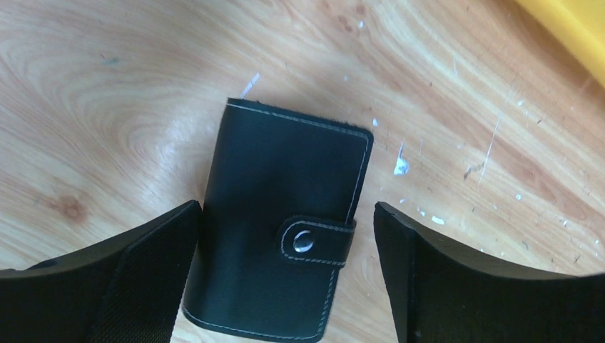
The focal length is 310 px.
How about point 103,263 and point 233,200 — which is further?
point 233,200

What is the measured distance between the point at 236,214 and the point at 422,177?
4.21 inches

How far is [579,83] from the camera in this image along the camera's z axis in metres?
0.181

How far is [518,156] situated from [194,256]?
0.624 ft

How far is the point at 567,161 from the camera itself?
187 mm

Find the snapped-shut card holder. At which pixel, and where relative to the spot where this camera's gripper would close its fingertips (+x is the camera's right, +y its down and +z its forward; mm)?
(285, 186), offset (0, -12, -15)

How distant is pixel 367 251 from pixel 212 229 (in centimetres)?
9.0

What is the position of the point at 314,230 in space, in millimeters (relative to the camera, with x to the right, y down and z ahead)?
(6, 27, 135)

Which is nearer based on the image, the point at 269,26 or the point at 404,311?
the point at 404,311

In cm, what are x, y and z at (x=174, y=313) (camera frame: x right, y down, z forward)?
(-4.9, 5.6, 11.9)

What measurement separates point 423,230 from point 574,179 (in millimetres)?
155

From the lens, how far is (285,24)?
152mm

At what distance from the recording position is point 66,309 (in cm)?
6.4

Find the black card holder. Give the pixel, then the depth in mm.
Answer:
[289, 164], 133 mm

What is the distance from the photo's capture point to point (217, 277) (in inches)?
5.34

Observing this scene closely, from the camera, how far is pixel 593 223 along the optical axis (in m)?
0.197

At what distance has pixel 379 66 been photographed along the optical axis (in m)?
0.162

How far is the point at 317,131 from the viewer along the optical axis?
133 mm

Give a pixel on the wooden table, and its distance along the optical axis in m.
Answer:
(108, 107), 0.146 m
